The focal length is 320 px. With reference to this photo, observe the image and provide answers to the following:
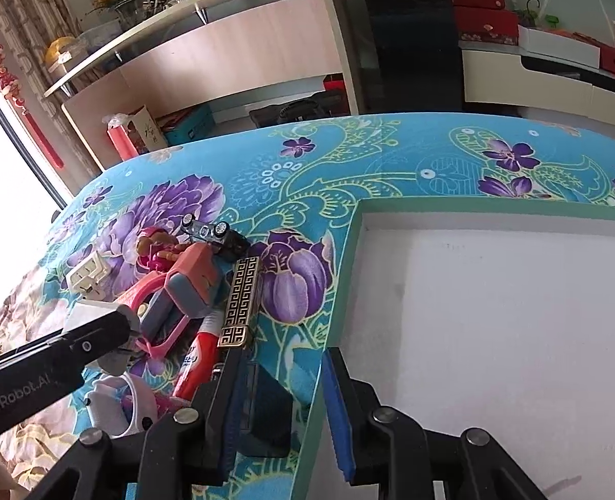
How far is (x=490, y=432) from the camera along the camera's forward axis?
126 millimetres

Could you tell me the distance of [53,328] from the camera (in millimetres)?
259

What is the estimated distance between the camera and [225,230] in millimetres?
250

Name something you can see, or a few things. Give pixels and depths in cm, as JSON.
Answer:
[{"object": "black adapter", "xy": [266, 411], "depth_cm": 13.7}, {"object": "gold patterned bar", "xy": [240, 300], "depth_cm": 21.7}, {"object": "white tray", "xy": [512, 335], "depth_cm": 16.1}, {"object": "red tube", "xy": [200, 358], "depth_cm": 18.4}]

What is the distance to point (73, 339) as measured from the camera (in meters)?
0.110

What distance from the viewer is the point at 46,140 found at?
1.032 meters

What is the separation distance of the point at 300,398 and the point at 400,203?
15.4 cm

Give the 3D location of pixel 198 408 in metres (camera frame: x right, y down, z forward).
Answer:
(-0.030, 0.044, 0.076)

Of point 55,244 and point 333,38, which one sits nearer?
point 55,244

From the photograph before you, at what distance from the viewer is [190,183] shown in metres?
0.380

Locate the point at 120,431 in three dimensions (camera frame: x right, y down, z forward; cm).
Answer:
(-12.4, 12.1, 15.8)

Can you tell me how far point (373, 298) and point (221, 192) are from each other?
8.69 inches

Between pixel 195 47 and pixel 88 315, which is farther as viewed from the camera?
pixel 195 47

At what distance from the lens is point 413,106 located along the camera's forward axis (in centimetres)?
112.5

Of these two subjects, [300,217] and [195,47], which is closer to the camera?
[300,217]

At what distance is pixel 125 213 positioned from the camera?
0.379 meters

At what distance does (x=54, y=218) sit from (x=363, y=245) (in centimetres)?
205.4

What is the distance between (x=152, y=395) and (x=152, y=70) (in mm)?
1689
